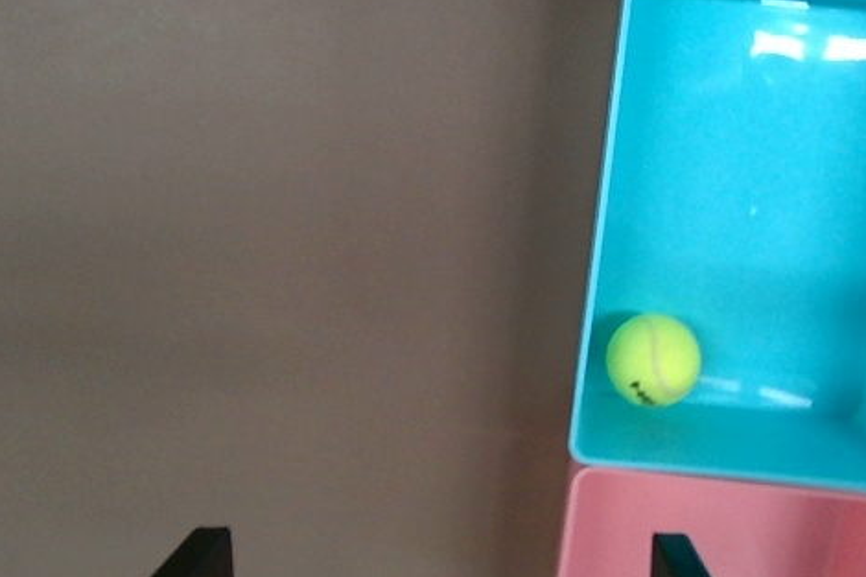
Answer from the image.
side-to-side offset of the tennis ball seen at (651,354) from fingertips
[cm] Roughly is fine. 12 right
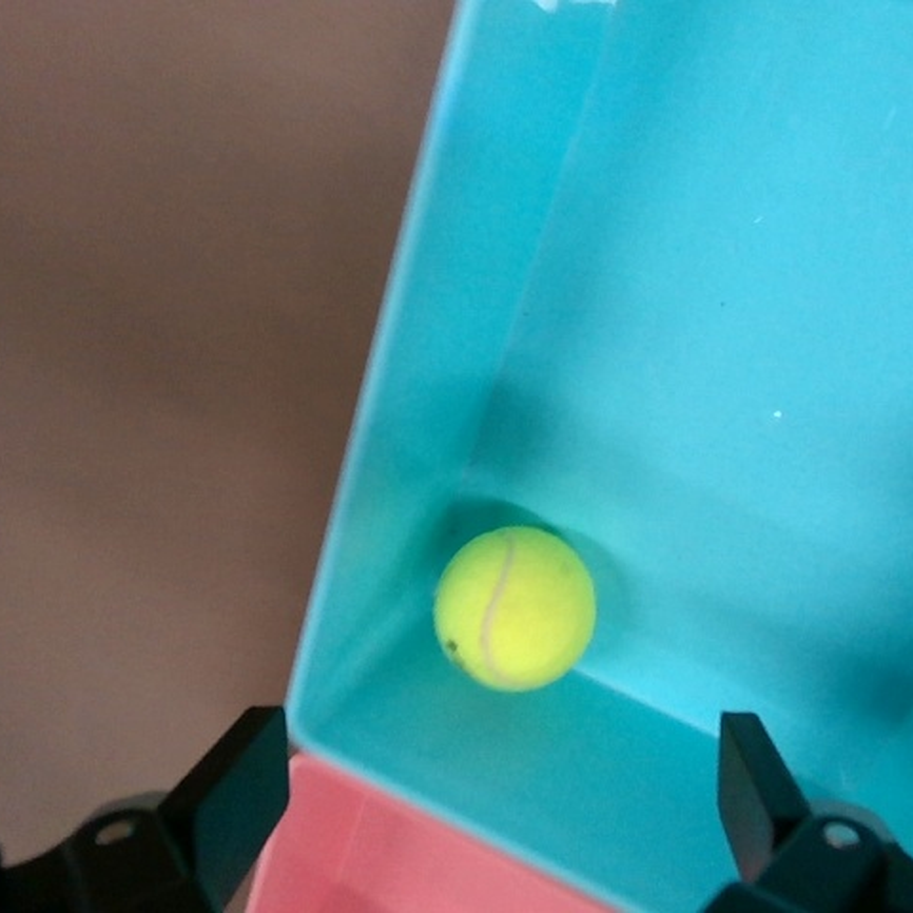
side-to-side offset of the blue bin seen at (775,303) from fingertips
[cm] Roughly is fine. 9 right
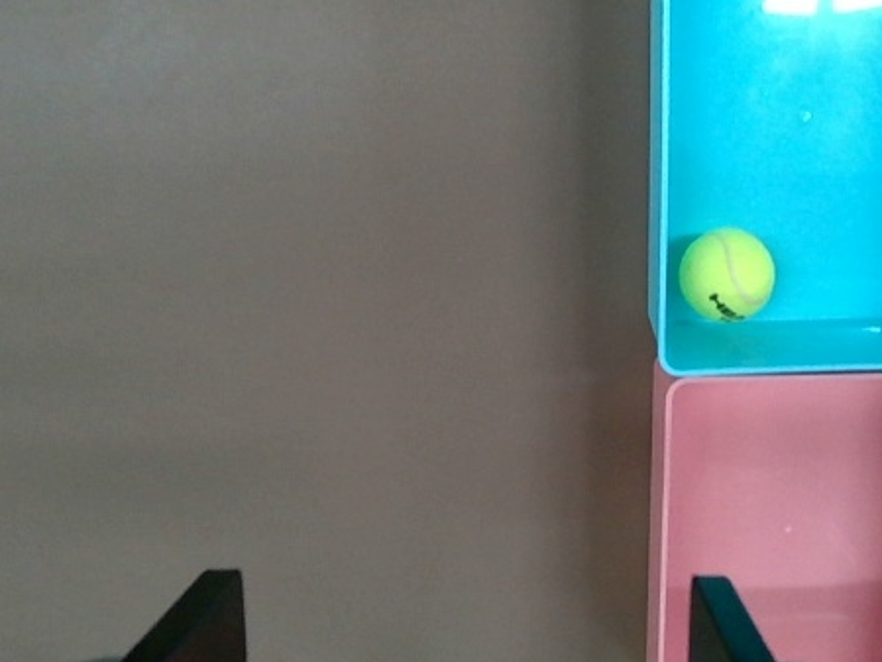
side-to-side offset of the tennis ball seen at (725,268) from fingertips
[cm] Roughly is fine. 15 right
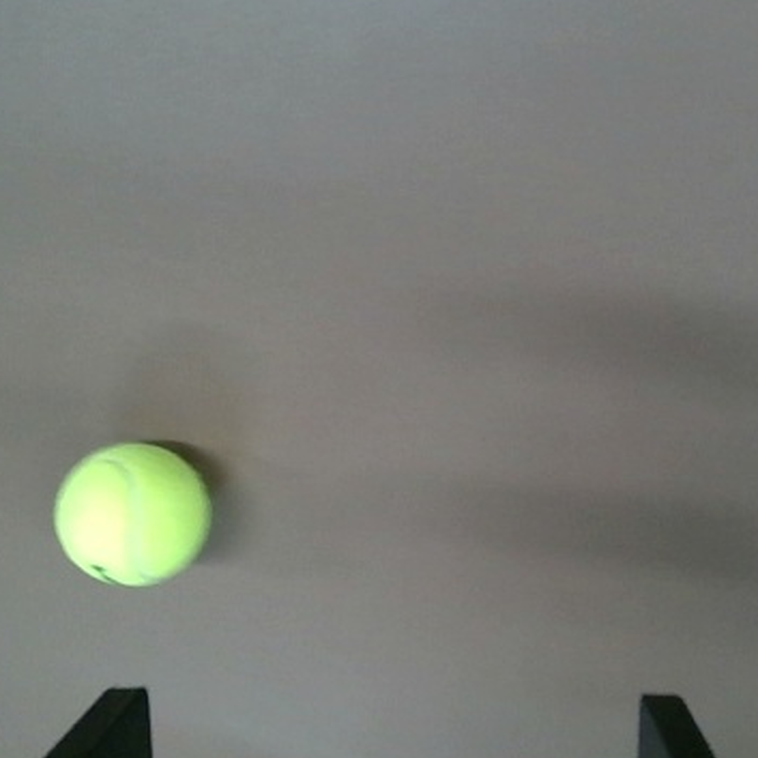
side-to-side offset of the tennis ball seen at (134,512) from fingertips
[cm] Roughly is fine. 13 left
